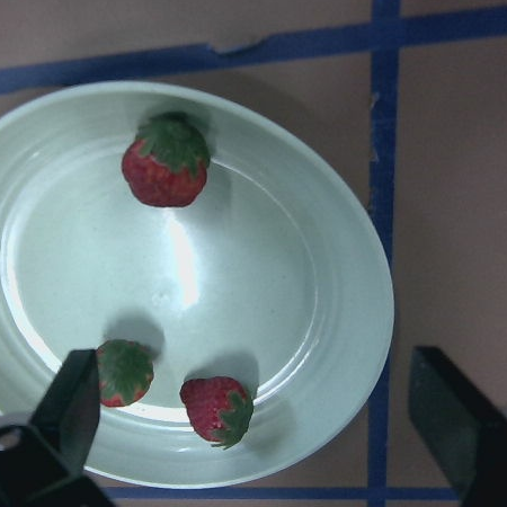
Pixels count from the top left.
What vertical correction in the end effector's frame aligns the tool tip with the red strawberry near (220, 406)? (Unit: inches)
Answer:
down by 2.3 inches
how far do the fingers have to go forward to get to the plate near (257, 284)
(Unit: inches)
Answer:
2.9 inches
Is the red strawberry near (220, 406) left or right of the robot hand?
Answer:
left
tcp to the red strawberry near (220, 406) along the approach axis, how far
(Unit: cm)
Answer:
7.4 centimeters
